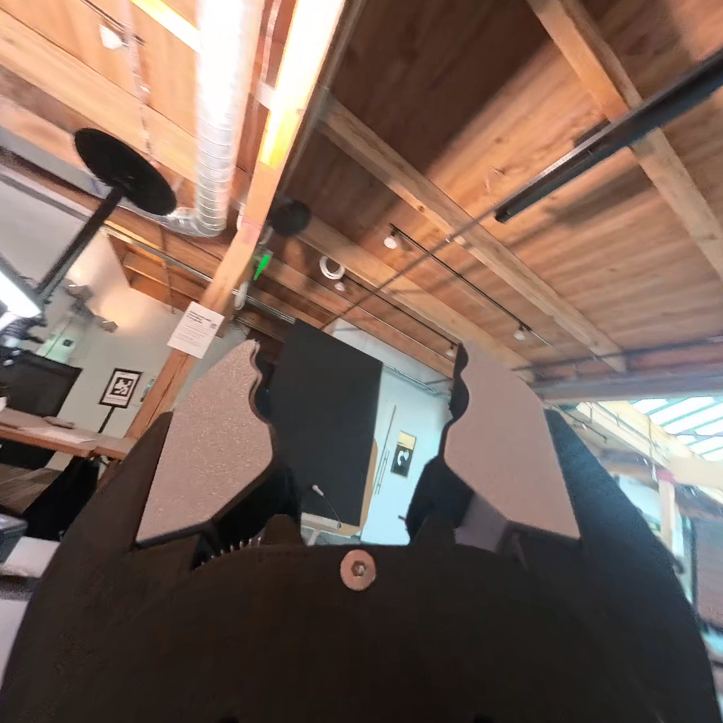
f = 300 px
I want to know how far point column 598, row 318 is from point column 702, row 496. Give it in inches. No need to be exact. 153 inches.
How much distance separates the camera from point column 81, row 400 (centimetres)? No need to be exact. 498 centimetres.
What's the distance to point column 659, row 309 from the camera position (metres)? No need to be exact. 3.16 metres.
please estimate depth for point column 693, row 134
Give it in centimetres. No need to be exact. 184 centimetres.
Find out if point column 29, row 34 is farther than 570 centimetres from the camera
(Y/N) N.
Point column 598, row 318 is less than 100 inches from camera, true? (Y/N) N.
